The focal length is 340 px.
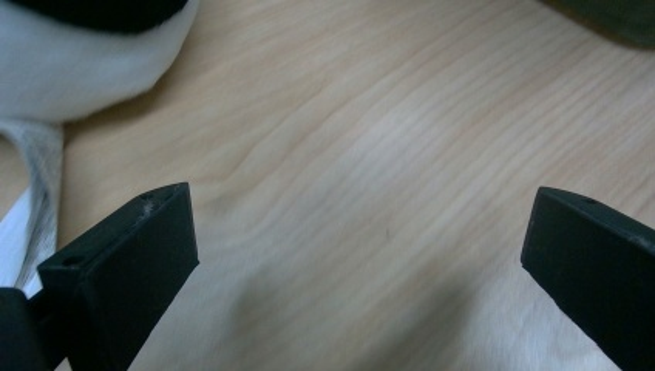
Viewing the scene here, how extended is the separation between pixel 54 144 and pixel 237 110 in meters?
0.079

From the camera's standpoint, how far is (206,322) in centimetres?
11.0

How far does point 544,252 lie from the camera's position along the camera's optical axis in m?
0.079

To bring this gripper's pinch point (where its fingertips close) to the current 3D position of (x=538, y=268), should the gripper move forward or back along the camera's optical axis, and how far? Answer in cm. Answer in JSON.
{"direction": "back", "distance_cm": 3.3}

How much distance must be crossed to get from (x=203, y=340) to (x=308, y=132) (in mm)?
87

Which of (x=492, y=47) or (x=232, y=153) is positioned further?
(x=492, y=47)

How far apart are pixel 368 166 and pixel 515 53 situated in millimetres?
98

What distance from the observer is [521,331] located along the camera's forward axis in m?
0.106

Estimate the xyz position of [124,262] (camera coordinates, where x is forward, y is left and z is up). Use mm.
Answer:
(61, 37, -14)

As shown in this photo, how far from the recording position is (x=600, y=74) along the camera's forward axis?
15.5 centimetres

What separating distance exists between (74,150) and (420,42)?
0.167 metres

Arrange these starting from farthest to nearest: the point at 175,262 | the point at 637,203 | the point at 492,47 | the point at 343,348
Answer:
1. the point at 492,47
2. the point at 637,203
3. the point at 343,348
4. the point at 175,262

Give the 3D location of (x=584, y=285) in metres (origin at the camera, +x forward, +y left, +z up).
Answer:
(0.069, -0.054, -0.021)

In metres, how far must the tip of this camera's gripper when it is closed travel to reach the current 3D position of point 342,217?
0.013

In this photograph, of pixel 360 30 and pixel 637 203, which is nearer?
pixel 637 203

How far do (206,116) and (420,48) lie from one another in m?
0.108

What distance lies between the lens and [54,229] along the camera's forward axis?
12.3cm

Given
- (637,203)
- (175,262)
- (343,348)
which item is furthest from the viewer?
(637,203)

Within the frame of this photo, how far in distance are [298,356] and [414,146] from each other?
9.0 centimetres

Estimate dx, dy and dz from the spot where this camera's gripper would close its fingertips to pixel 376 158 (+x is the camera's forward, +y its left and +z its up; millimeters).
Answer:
(23, -10, 19)

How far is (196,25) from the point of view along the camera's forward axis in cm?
17.8

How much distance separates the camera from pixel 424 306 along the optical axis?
0.361 ft

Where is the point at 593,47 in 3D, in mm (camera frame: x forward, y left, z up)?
(164, -131, 68)

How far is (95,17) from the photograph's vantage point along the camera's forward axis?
0.403 ft

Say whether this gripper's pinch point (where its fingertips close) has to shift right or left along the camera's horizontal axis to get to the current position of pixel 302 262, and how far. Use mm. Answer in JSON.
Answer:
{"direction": "left", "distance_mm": 19}

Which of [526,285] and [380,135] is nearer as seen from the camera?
[526,285]

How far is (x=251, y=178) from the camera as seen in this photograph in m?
0.134
